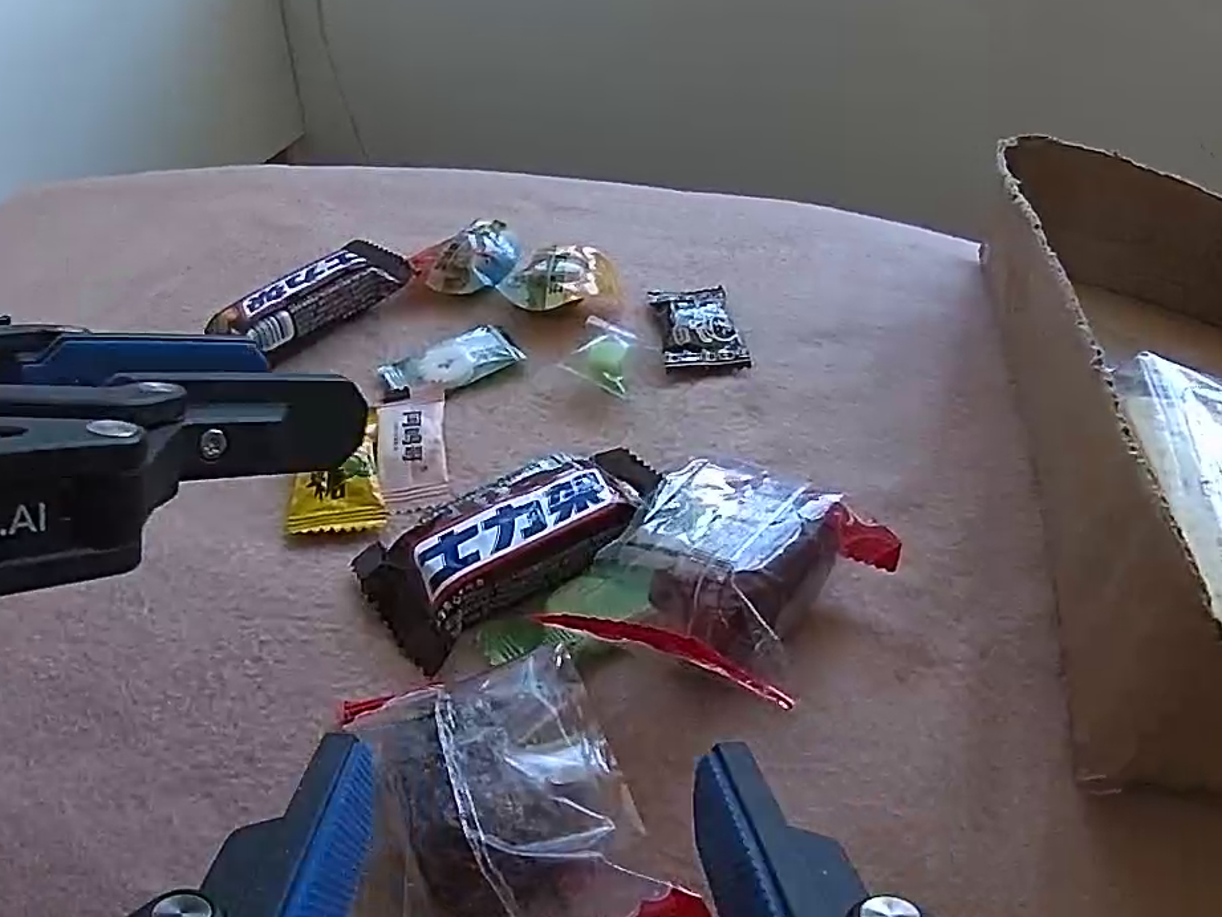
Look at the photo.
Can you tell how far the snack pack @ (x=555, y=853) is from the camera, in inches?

Around 4.9 inches.

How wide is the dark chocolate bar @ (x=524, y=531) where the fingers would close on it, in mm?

Around 31 millimeters.

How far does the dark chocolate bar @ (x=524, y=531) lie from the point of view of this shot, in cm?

Around 19.3 centimeters.

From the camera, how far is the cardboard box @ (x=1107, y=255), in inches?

Around 10.7 inches.

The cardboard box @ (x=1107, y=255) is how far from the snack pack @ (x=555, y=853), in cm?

Around 33.7 centimeters.

